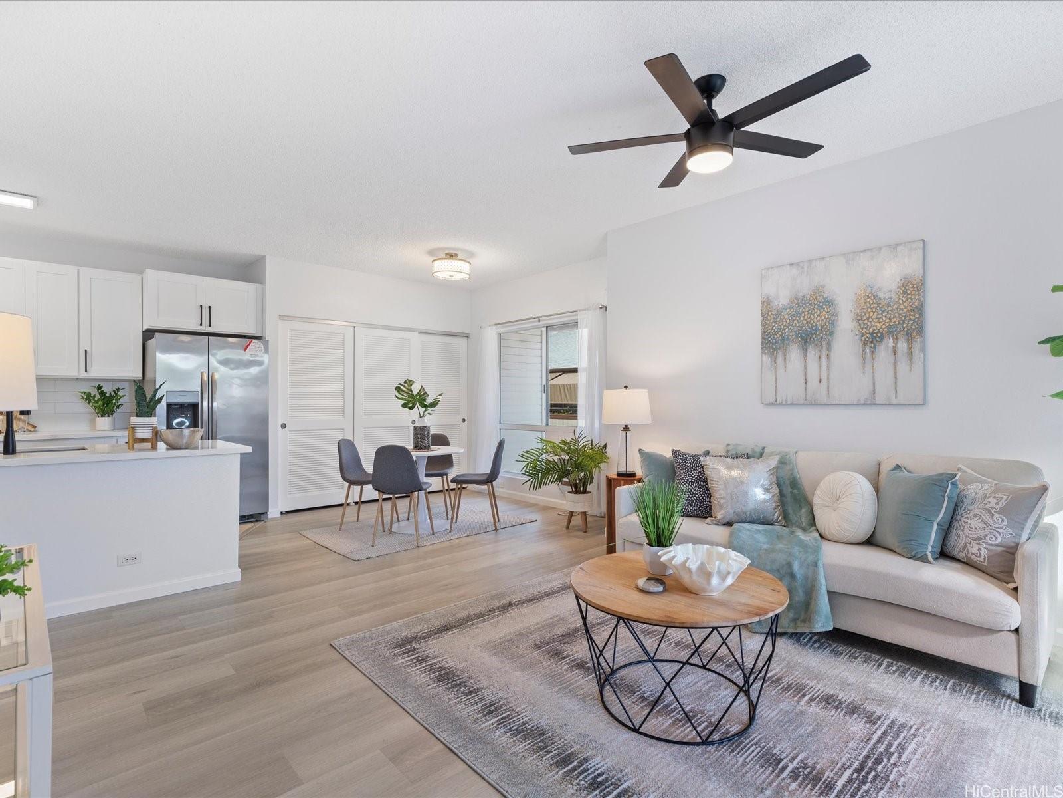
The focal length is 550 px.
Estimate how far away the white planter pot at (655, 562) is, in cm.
217.2
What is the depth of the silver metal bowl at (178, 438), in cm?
345.9
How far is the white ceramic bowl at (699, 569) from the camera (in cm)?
194.6
